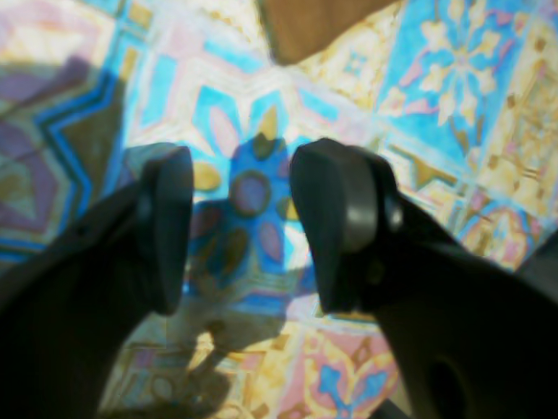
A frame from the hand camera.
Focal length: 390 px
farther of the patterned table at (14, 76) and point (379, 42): point (379, 42)
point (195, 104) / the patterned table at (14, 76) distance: 5.0 cm
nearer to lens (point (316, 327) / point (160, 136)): point (160, 136)
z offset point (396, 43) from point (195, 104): 3.9 cm
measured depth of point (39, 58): 9.9 cm
